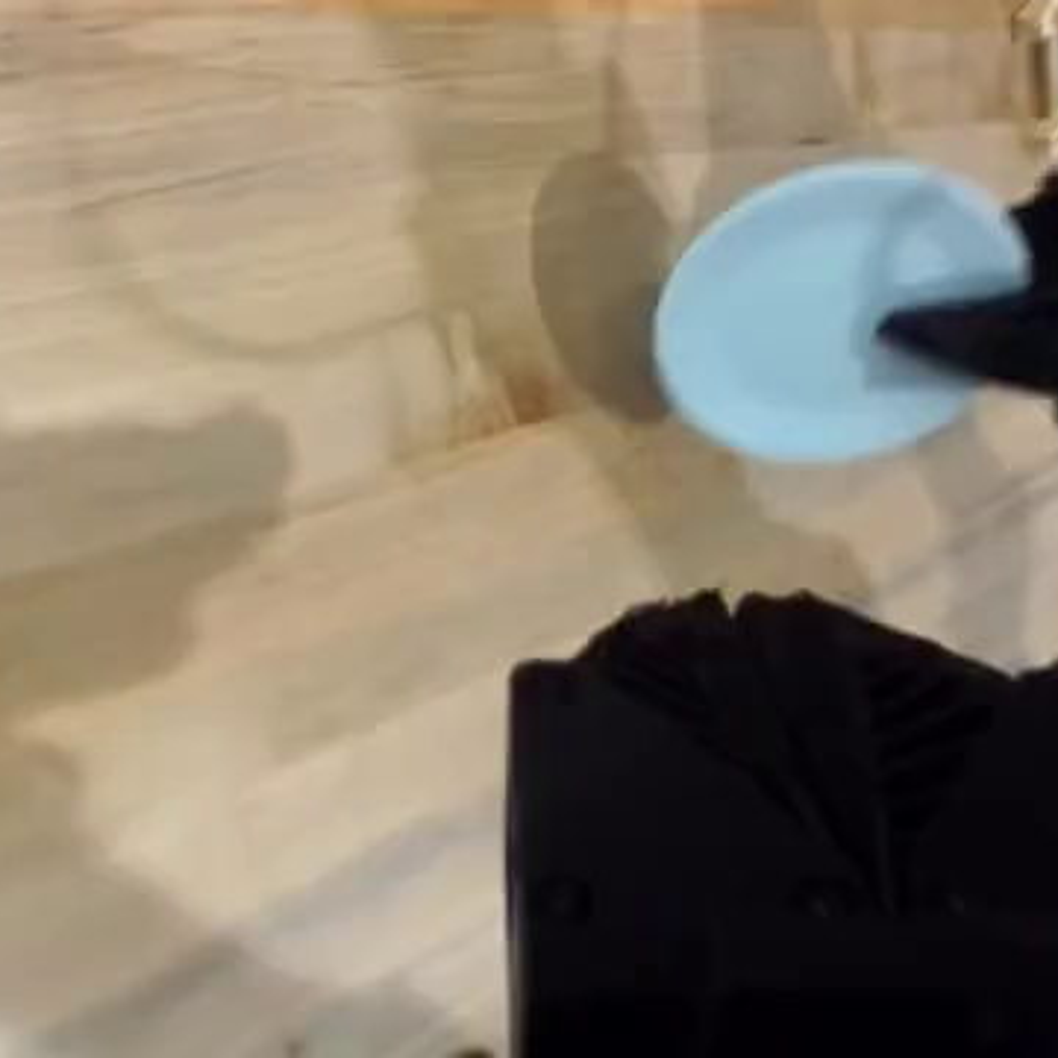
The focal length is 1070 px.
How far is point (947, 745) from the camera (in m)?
0.152
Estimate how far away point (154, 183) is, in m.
0.289
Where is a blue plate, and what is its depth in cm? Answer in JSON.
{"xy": [856, 239], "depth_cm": 32.3}
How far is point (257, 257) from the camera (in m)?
0.313
